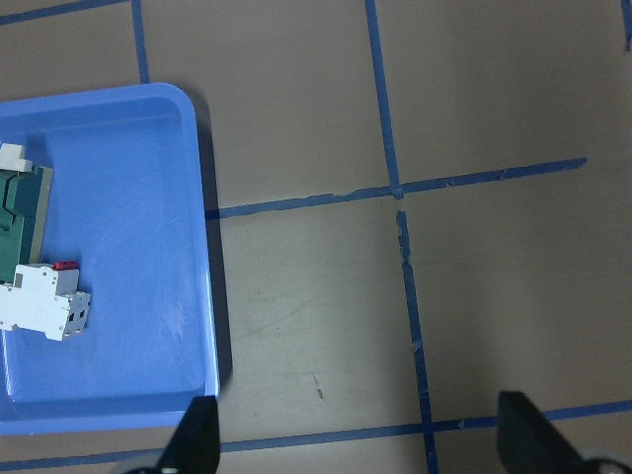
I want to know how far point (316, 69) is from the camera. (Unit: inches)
18.2
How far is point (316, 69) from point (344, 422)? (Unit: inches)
14.1
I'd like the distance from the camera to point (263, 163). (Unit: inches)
18.3
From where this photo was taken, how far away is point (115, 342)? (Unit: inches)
18.6
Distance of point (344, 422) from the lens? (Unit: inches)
18.2
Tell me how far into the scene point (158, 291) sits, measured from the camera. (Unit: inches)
18.5
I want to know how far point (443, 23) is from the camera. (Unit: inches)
17.8
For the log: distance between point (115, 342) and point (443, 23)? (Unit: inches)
18.3
